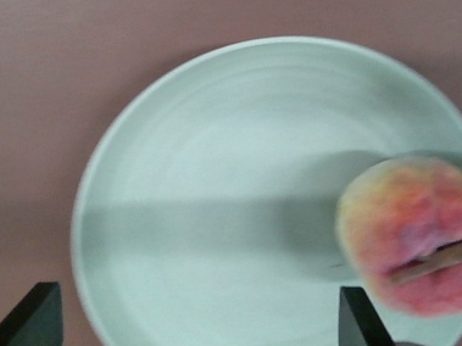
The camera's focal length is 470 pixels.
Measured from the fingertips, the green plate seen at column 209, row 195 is 106mm away.
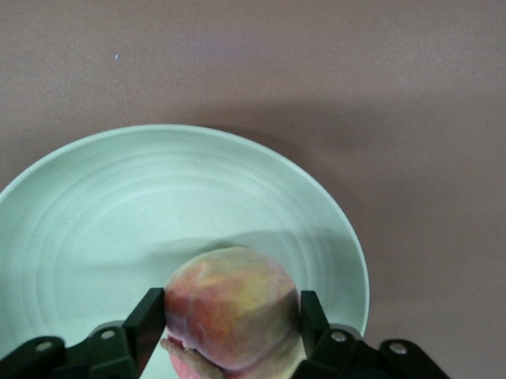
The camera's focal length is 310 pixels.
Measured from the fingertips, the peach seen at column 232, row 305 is 30mm away.
